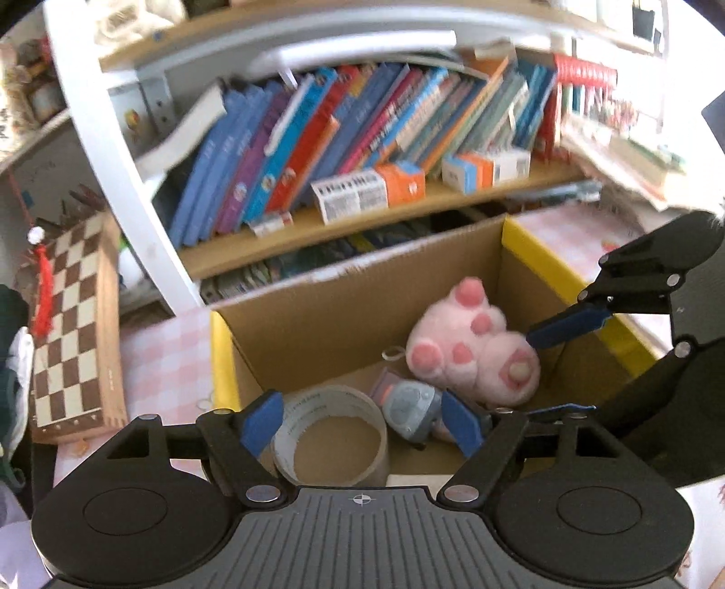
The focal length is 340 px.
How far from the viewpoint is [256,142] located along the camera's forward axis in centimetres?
37.5

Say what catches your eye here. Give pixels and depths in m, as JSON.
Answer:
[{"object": "wooden chessboard", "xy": [73, 326], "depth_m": 0.272}, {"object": "cardboard box", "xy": [344, 312], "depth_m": 0.248}, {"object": "grey toy car", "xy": [408, 407], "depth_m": 0.211}, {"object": "bookshelf", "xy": [344, 132], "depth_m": 0.399}, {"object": "pink plush paw toy", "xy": [471, 344], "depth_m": 0.233}]

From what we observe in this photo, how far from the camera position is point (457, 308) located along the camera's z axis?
0.25 metres

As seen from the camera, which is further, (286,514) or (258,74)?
(258,74)

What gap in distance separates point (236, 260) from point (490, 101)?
17.36 inches

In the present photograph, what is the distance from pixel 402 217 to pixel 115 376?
1.314ft

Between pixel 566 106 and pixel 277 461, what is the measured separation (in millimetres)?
762

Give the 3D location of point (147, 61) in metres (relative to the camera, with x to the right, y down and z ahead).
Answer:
(-0.270, -0.314, 0.267)

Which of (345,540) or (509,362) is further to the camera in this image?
(509,362)

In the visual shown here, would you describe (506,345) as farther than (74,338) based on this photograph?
No

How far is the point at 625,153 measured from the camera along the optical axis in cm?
37.3

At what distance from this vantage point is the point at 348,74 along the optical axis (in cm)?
34.9

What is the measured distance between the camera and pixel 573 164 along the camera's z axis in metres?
0.50

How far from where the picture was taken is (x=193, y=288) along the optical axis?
1.297 feet

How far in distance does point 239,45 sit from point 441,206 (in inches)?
16.90

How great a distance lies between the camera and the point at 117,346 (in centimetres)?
30.7

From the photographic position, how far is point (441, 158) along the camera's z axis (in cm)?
45.5

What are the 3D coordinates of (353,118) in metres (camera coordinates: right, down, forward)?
(-0.014, -0.253, 0.391)
